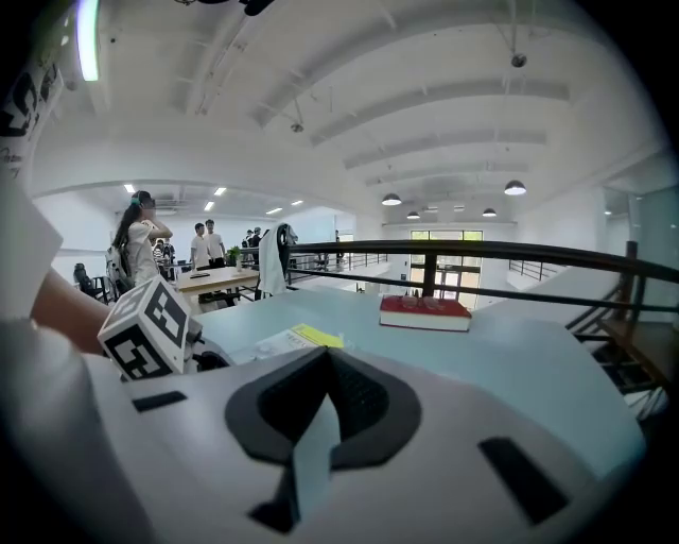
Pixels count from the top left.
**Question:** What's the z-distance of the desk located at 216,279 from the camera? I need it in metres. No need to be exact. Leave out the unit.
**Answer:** 1.2

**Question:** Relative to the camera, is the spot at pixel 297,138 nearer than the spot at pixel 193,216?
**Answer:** Yes

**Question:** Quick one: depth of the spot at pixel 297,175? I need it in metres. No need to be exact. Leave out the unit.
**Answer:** 3.5

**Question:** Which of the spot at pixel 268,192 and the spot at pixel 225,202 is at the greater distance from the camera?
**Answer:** spot at pixel 225,202

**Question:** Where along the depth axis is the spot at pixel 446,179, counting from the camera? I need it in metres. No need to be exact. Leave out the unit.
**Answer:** 4.2

